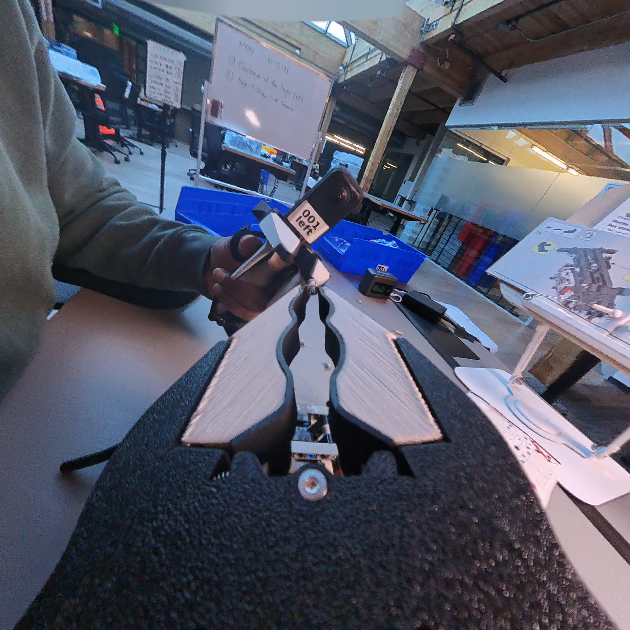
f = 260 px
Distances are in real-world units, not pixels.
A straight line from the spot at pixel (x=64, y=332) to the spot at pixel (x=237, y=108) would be 2459 mm long.
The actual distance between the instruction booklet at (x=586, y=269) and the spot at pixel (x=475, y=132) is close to 6182 mm.
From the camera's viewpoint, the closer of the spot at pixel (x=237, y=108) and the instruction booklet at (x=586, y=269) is the instruction booklet at (x=586, y=269).
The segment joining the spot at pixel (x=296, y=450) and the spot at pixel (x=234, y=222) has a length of 644 mm.
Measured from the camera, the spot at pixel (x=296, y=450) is 174 mm away.
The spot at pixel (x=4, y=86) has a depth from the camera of 200 mm.
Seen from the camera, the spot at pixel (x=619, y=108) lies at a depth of 3027 mm.
